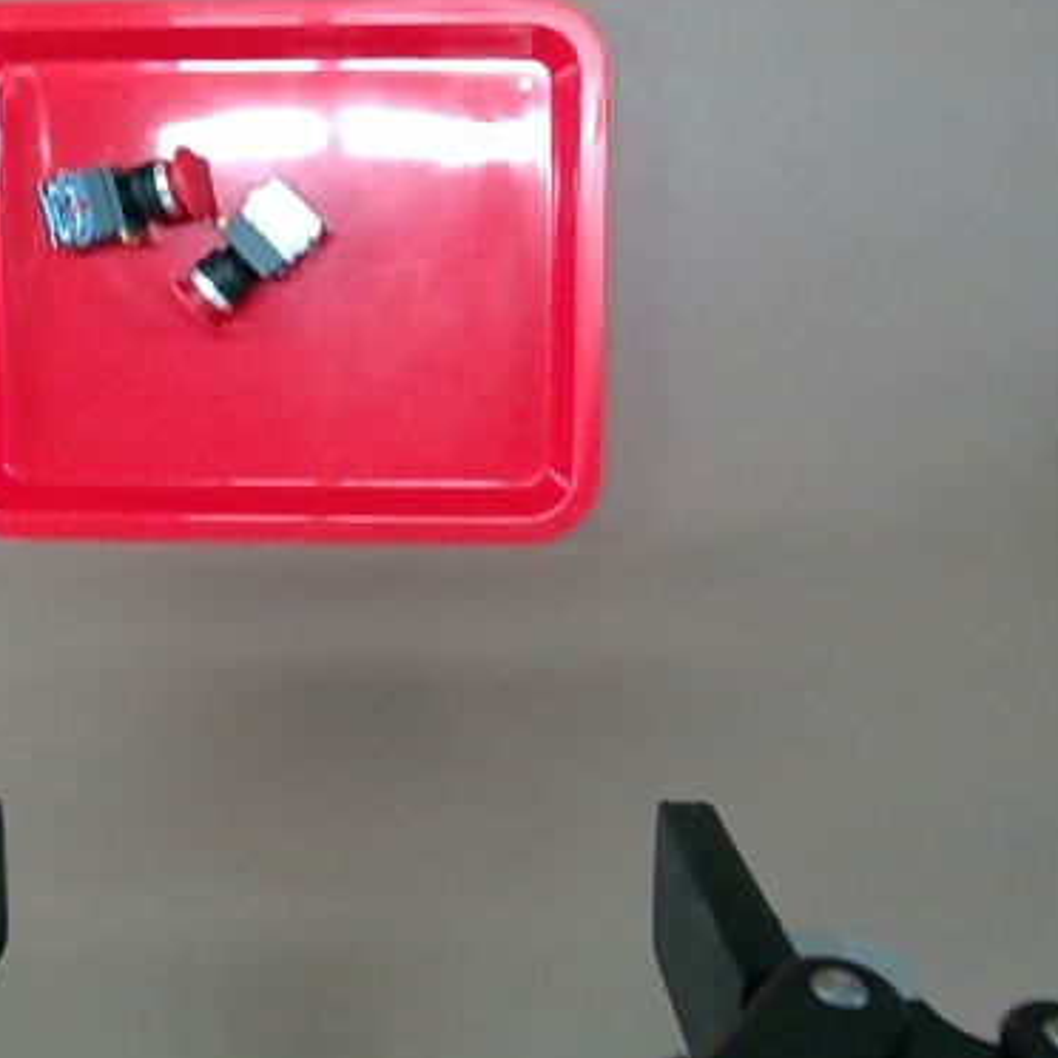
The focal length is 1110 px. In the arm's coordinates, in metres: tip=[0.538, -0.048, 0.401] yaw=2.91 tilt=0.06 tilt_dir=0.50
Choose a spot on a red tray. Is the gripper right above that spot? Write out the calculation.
Red tray: pixel (399, 393)
Spot straight below the gripper: (422, 425)
Error right in the image ~ -0.012 m
Error up in the image ~ 0.017 m
Image right, in the arm's axes = (cos(yaw), sin(yaw)) = (cos(2.91), sin(2.91)) = (-0.973, 0.230)
Image up, in the arm's axes = (-sin(yaw), cos(yaw)) = (-0.230, -0.973)
Move = error right * image right + error up * image up = -0.012 * (-0.973, 0.230) + 0.017 * (-0.230, -0.973) = (0.008, -0.019) m
Goal = tip + move = (0.538, -0.048) + (0.008, -0.019) = (0.546, -0.067) m
Length of the move = sqrt(0.008**2 + (-0.019)**2) = 0.021 m
Lined up (within 0.02 m)? 0.021 >= 0.02, so no
